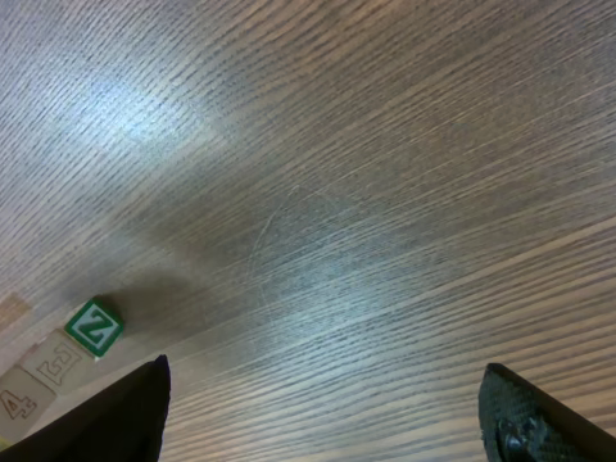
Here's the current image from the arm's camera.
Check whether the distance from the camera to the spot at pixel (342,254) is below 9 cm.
No

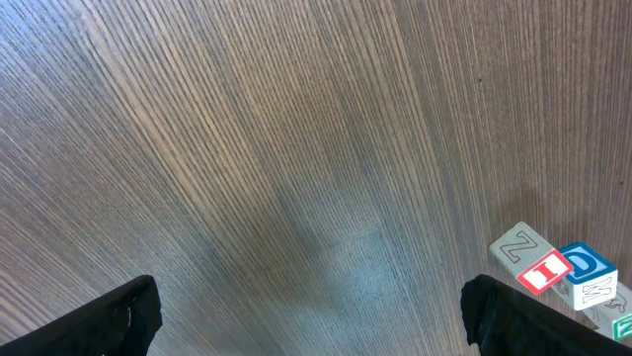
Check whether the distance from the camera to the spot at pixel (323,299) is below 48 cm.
Yes

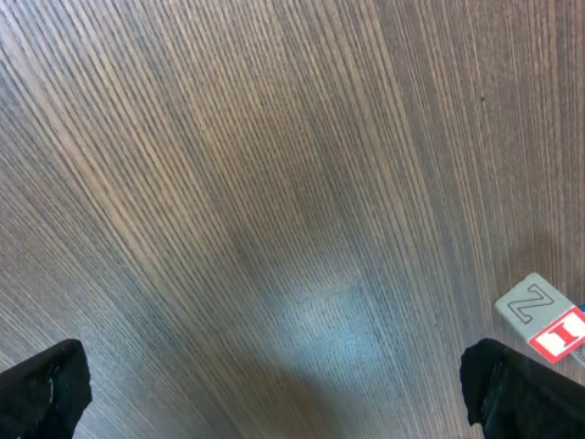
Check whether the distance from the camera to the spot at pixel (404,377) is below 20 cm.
No

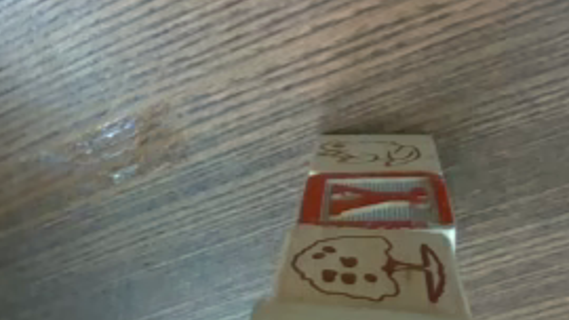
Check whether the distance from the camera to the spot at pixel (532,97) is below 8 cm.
No

